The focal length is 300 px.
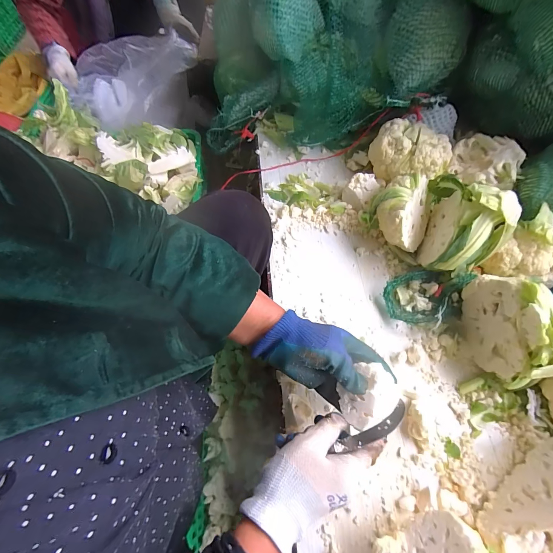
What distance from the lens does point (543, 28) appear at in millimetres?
502

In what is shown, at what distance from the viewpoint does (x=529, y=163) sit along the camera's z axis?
1.899 feet

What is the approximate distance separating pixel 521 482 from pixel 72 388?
51.9 cm

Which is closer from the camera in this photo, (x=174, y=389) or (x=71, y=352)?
(x=71, y=352)

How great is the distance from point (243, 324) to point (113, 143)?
2.018 ft

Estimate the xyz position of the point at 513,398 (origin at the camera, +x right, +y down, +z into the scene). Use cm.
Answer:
(35.2, 18.1, 44.2)

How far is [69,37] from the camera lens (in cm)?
106.0

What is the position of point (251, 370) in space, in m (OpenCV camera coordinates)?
(-0.056, 0.214, 0.674)

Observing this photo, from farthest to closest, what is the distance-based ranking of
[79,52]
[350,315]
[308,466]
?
[79,52]
[350,315]
[308,466]

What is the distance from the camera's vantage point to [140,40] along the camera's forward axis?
1.027 metres

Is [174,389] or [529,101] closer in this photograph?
[174,389]

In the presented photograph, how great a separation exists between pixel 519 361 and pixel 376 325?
0.640 ft

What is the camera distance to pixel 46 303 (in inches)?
8.09

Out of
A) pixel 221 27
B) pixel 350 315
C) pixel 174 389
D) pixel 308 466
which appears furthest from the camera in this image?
pixel 221 27

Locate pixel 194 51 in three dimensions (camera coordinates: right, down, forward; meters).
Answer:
(-0.281, -0.770, 1.015)

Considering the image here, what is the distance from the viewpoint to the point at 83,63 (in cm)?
110.7

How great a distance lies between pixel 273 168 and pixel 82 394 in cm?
61.4

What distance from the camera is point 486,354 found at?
46.0cm

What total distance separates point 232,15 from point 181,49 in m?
0.313

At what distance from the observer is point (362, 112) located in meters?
0.678

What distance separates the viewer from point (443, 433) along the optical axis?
1.426ft

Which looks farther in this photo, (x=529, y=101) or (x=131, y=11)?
(x=131, y=11)

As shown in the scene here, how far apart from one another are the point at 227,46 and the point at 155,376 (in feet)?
2.848
